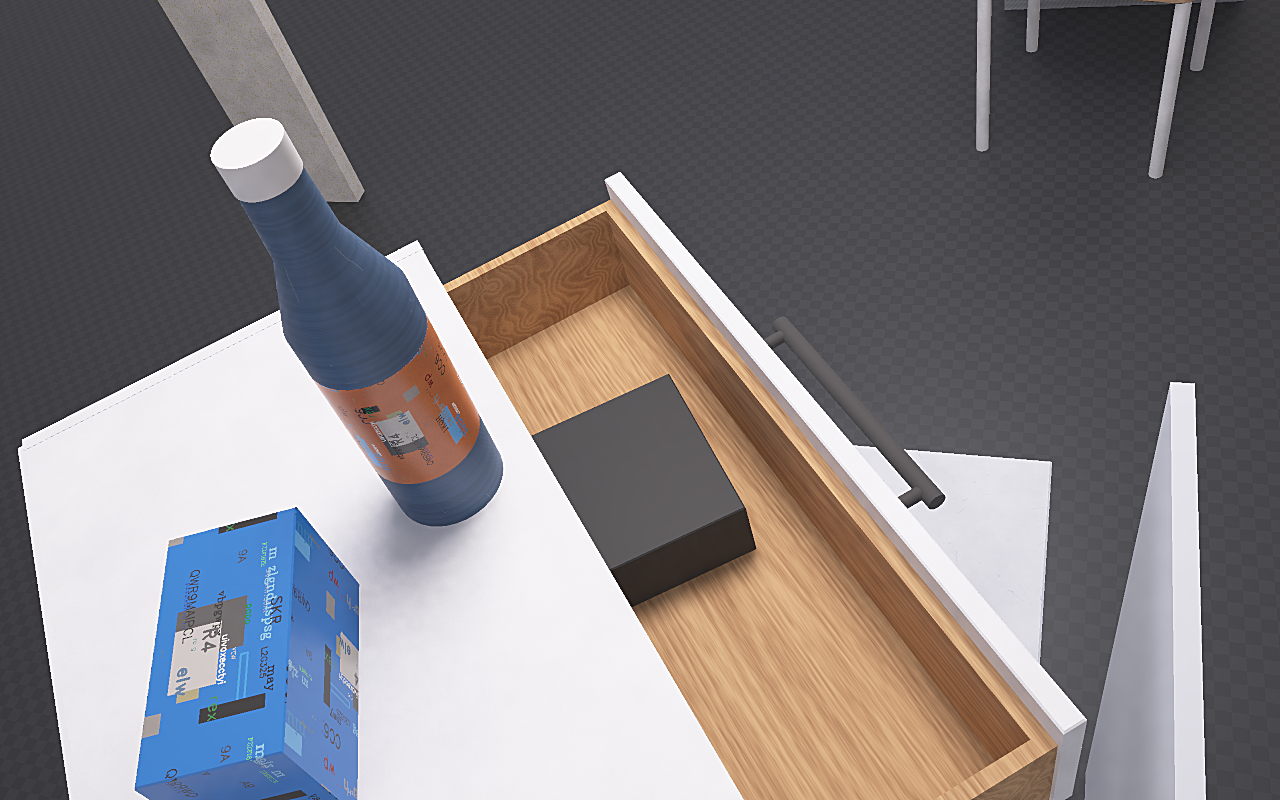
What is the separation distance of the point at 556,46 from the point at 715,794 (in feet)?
10.106

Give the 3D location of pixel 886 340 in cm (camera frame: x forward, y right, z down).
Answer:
(237.6, 50.9, -12.3)

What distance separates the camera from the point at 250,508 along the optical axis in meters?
0.638

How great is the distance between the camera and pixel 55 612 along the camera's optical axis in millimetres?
622

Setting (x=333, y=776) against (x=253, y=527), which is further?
(x=253, y=527)

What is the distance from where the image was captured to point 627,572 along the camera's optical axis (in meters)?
0.636

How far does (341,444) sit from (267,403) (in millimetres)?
67

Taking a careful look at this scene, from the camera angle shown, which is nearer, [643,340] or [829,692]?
[829,692]

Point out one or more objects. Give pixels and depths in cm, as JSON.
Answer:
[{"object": "box", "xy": [253, 668], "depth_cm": 48.2}]

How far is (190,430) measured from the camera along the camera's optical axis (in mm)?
686

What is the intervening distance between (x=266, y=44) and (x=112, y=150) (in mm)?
1084

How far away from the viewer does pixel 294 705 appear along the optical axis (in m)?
0.476

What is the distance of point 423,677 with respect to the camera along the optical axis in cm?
54.7

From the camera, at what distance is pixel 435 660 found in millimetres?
552

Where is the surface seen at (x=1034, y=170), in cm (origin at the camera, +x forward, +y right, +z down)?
(258.8, 88.8, -51.7)

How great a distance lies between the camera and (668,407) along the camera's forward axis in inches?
27.18

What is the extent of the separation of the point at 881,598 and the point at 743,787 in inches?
4.80

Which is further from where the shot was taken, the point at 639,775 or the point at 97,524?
the point at 97,524
